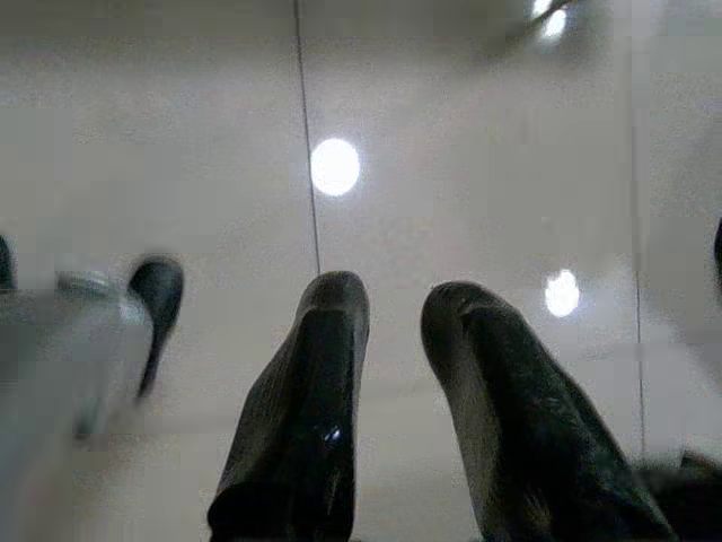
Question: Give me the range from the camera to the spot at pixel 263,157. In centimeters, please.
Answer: 61.7

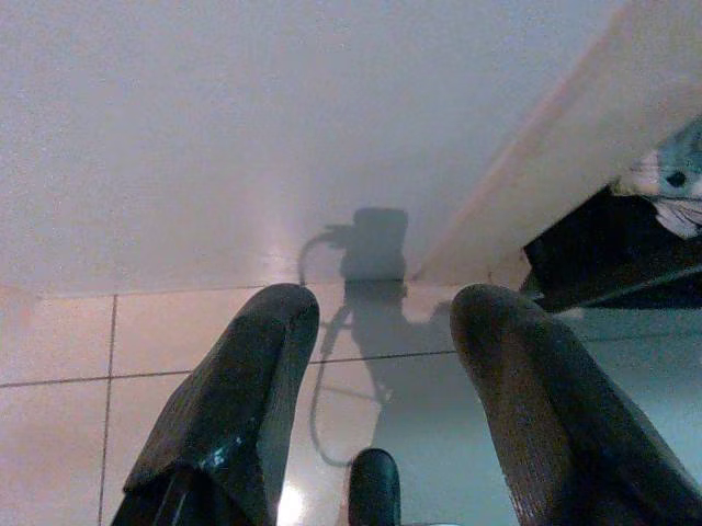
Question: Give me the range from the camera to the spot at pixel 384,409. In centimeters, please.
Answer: 66.5

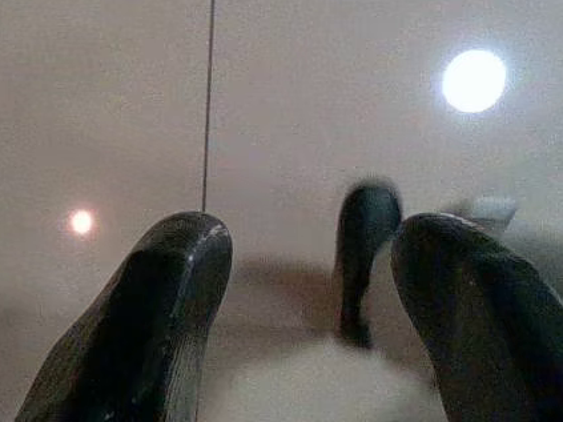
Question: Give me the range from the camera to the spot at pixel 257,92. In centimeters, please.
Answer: 58.8

